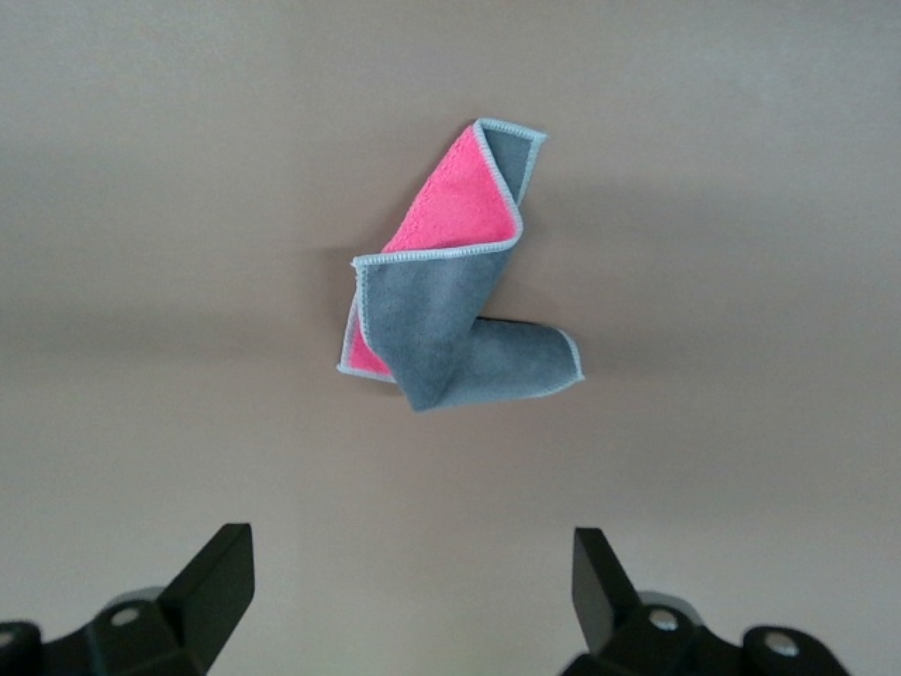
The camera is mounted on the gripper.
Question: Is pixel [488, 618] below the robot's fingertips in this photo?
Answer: yes

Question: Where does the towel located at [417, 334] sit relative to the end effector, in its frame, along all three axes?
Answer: left: 1.0 centimeters, then up: 4.4 centimeters, then forward: 17.2 centimeters

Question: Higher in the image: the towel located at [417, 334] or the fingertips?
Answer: the towel located at [417, 334]

